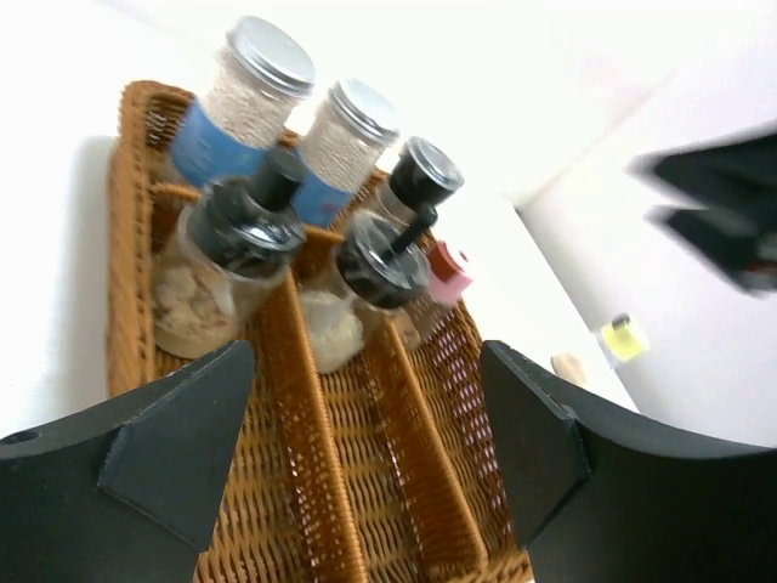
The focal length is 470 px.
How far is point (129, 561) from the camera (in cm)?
8.1
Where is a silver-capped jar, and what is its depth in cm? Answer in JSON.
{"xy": [265, 73], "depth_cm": 28.3}
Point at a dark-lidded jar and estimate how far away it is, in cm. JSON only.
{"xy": [233, 245], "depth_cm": 23.5}
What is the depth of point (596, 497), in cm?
6.8
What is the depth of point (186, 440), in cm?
10.2
